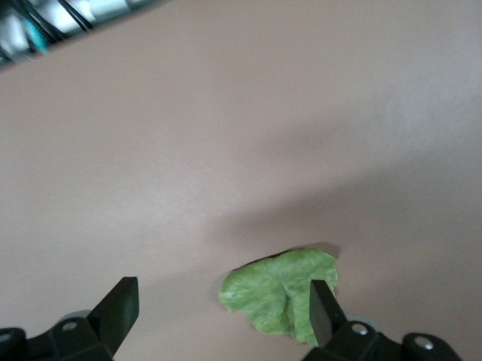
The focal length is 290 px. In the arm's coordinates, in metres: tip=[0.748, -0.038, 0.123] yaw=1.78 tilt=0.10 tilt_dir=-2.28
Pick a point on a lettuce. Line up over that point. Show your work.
Lettuce: at (282, 297)
Spot straight below the gripper: (240, 246)
Gap right in the picture: about 0.040 m
Gap up in the picture: about -0.048 m
Picture right, in the arm's axes = (cos(yaw), sin(yaw)) = (cos(1.78), sin(1.78)) = (-0.208, 0.978)
Picture up, in the arm's axes = (-sin(yaw), cos(yaw)) = (-0.978, -0.208)
Move = gap right * picture right + gap up * picture up = 0.040 * (-0.208, 0.978) + (-0.048) * (-0.978, -0.208) = (0.039, 0.049) m
Goal = tip + move = (0.748, -0.038) + (0.039, 0.049) = (0.787, 0.011) m
Distance to move = sqrt(0.039^2 + 0.049^2) = 0.063 m
Lined up to begin with (within 0.02 m)? 0.063 >= 0.02, so no
